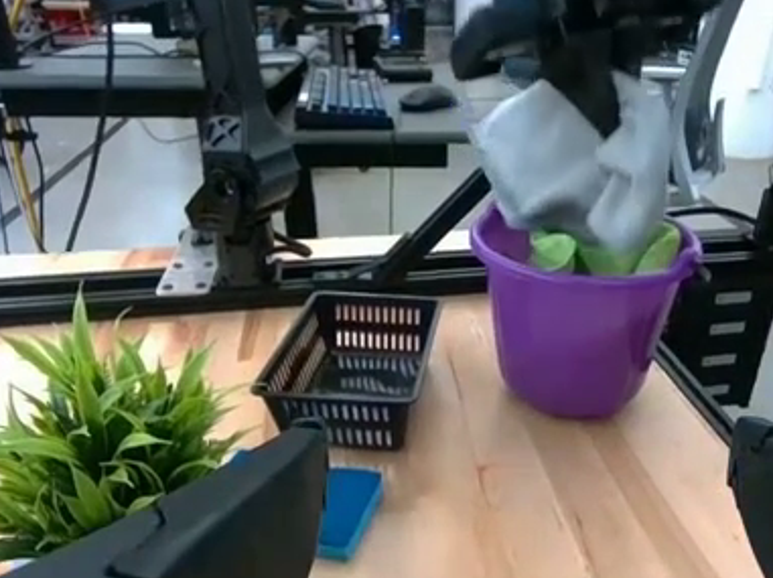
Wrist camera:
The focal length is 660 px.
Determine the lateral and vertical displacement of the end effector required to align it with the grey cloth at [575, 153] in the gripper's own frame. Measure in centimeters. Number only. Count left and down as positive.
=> (-5.3, -2.0)
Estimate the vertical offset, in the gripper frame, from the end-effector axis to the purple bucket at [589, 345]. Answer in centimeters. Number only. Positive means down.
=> 11.0
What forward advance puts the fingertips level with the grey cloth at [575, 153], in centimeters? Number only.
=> 33.6
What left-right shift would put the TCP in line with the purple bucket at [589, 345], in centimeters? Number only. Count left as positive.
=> -6.9
